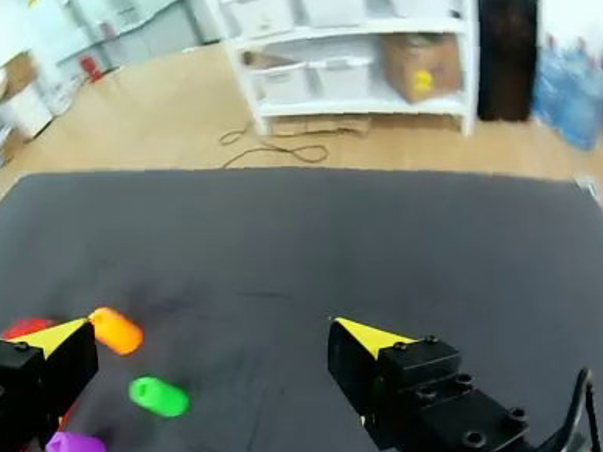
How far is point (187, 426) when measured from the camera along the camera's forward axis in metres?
0.239

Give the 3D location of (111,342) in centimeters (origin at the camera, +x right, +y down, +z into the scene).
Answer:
(-18.3, 12.1, 27.3)

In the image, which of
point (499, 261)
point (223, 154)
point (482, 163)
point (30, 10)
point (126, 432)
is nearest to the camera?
point (126, 432)

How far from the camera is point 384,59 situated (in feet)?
4.677

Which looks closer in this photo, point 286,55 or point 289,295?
point 289,295

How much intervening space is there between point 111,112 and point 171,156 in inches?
53.93

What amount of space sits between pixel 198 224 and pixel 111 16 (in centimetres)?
440.7

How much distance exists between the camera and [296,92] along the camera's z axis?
150.6cm

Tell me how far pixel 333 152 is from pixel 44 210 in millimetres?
1237

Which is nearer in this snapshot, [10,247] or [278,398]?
[278,398]

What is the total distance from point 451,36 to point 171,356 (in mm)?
1533

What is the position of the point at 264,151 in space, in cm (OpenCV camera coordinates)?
(-17.7, -37.4, 161.5)

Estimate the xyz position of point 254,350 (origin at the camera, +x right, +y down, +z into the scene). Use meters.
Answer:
(-0.039, 0.113, 0.282)

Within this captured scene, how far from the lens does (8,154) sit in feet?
8.968

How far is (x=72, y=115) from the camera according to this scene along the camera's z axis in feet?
9.318

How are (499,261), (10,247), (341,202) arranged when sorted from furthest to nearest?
(10,247) → (341,202) → (499,261)

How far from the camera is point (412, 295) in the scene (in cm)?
28.9

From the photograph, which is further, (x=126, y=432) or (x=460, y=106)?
(x=460, y=106)

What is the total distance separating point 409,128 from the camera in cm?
151.5

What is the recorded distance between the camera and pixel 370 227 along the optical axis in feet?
1.134

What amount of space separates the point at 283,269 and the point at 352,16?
3.855 ft

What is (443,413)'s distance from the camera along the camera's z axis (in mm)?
58

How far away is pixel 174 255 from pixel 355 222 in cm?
21.1
